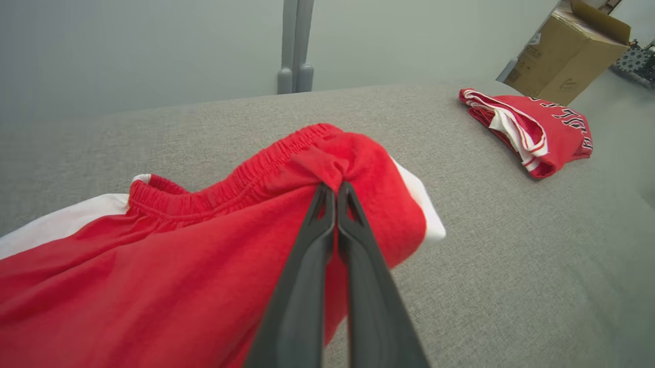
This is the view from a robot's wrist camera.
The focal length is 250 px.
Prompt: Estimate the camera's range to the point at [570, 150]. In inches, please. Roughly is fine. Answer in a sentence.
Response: In camera coordinates, the point at [570, 150] has a depth of 12 in.

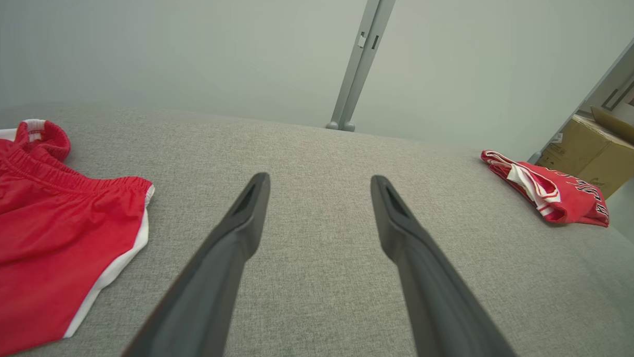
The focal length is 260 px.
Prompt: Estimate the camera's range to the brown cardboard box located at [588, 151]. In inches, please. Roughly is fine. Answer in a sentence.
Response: In camera coordinates, the brown cardboard box located at [588, 151] has a depth of 34 in.

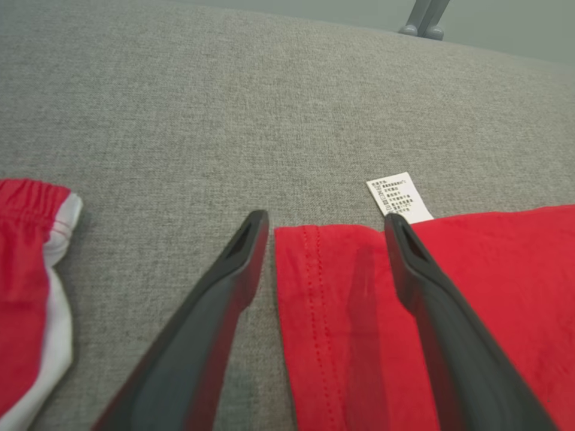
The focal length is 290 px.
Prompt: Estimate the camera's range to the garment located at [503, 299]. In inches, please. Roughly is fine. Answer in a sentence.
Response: In camera coordinates, the garment located at [503, 299] has a depth of 5 in.

